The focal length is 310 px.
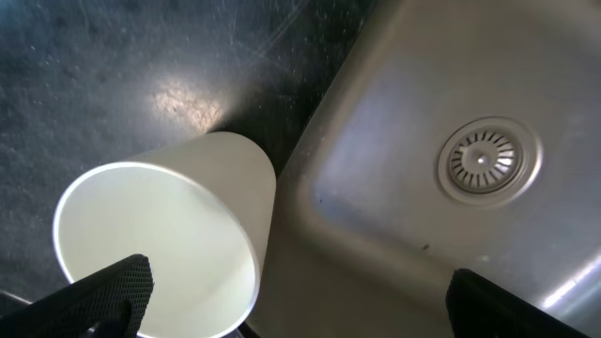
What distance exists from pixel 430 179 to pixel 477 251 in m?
0.067

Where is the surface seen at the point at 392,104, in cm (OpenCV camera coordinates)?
(5.5, -4.1, 18.4)

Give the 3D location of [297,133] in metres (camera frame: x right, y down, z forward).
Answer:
(-0.002, -0.024, 0.189)

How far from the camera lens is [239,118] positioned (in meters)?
0.188

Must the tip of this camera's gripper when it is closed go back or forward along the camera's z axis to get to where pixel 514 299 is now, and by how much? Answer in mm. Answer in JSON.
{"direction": "back", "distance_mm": 24}

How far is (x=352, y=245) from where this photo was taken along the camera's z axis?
22.0 centimetres

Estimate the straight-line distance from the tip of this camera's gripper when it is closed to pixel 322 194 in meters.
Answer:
0.114

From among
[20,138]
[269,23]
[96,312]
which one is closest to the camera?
[96,312]

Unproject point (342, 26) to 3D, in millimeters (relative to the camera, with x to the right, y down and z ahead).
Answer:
(22, -78, 163)

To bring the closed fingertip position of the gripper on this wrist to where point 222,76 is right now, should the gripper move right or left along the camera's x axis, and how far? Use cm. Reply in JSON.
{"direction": "left", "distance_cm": 4.6}

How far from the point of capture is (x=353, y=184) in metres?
0.206

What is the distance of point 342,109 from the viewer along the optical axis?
0.186m

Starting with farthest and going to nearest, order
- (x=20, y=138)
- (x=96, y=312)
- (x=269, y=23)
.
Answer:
(x=20, y=138)
(x=269, y=23)
(x=96, y=312)

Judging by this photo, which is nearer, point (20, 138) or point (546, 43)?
point (546, 43)

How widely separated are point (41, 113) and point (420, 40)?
241mm

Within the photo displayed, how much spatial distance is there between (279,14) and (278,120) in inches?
2.28

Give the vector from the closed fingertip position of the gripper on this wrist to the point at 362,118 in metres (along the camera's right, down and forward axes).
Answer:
(0.037, -0.062, 0.090)

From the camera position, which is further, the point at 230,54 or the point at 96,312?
the point at 230,54

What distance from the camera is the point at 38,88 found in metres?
0.193

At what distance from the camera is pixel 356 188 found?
0.207 metres

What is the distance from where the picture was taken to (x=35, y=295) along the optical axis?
10.38 inches

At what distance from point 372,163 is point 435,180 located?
4.3 centimetres

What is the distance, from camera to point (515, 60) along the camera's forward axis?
6.73 inches

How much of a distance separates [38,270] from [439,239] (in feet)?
1.055

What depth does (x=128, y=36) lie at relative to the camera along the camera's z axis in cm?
17.6

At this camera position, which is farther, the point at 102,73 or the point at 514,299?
the point at 102,73

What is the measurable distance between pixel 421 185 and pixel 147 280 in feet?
0.548
